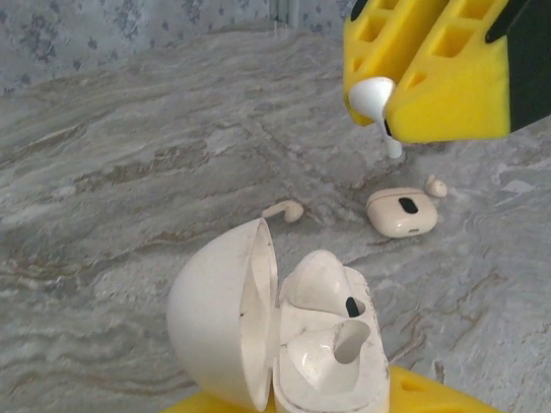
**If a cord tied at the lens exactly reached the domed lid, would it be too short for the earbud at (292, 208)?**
Yes

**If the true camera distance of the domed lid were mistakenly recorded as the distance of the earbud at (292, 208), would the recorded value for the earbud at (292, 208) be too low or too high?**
Too low

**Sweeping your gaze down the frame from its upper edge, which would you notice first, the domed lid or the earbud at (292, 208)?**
The earbud

